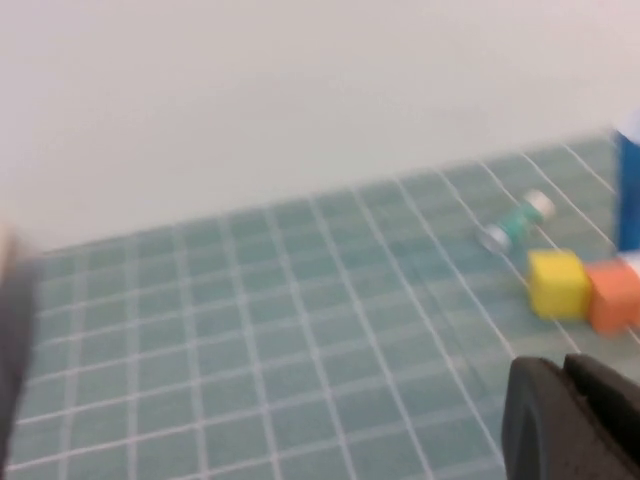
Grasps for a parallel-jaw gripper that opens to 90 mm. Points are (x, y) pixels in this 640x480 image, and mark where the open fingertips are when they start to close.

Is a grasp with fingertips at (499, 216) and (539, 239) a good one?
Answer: Yes

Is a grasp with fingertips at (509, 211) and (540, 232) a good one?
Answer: Yes

